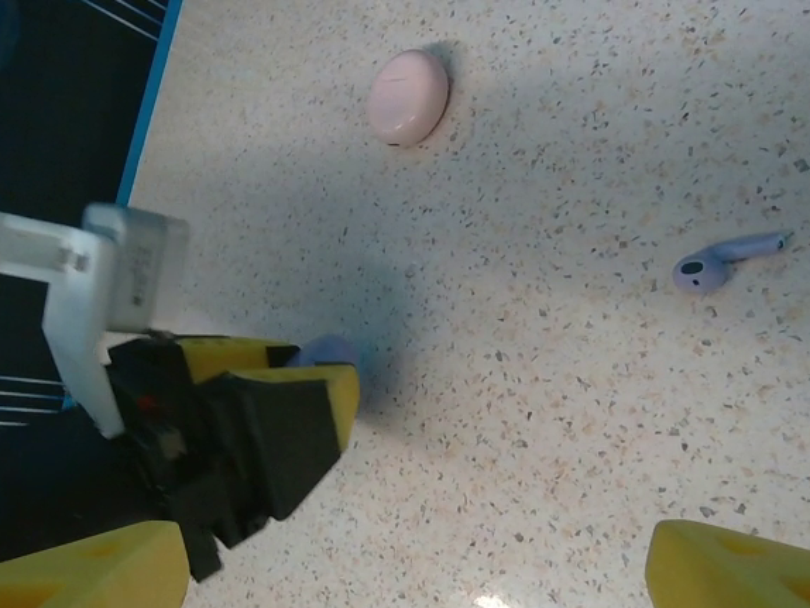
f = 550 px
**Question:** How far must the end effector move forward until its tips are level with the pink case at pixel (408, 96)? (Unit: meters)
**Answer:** 0.236 meters

